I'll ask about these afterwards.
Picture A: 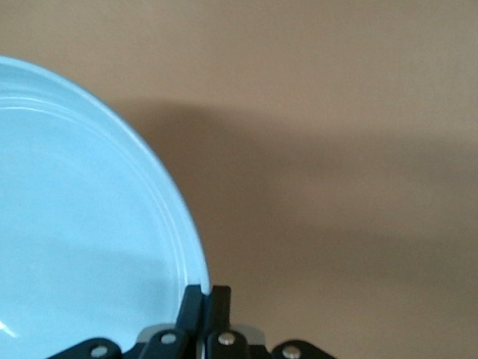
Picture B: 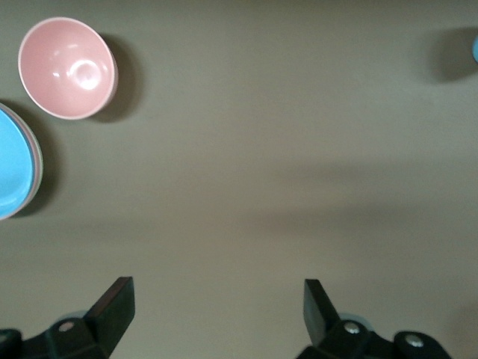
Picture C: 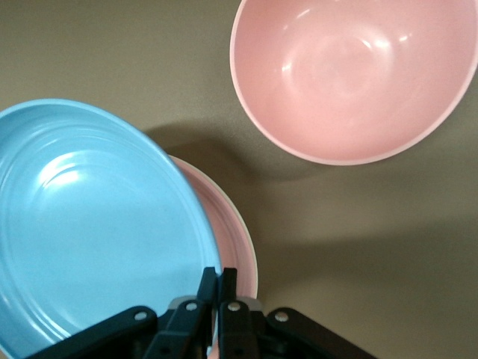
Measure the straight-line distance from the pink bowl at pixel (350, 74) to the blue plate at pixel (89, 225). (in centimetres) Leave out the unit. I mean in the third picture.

20.9

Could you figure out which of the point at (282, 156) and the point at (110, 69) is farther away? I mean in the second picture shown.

point at (282, 156)

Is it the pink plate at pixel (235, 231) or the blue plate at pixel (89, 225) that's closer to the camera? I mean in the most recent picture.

blue plate

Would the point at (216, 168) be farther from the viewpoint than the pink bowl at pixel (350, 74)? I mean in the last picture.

yes

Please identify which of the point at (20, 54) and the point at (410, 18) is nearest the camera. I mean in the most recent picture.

point at (410, 18)

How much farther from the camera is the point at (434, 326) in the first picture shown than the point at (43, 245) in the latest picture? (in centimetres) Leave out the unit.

13.5

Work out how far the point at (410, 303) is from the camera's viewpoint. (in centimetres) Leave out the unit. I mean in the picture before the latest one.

52.2

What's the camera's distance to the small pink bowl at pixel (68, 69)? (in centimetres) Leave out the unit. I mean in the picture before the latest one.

44.4

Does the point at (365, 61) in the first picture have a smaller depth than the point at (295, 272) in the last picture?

no

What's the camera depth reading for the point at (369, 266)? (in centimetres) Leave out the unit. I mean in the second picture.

50.8

